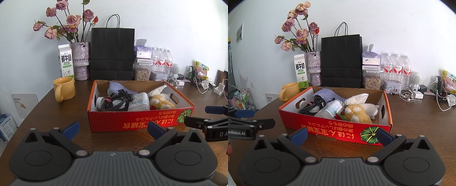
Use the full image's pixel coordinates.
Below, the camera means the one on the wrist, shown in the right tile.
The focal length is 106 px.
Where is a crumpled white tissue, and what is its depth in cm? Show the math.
Pixel: (356, 98)
Edge pixels: (343, 102), (367, 97)
Apparent size = sqrt((367 - 343)^2 + (102 - 97)^2) = 25 px
Real size: about 7.8 cm
Distance from the camera = focal length * real size / apparent size = 106 * 7.8 / 25 = 33.1 cm
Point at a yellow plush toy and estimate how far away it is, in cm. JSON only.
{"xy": [358, 113], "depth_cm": 29.5}
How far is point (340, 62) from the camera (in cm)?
59.8
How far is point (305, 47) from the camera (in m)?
0.593
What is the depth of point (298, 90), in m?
0.532
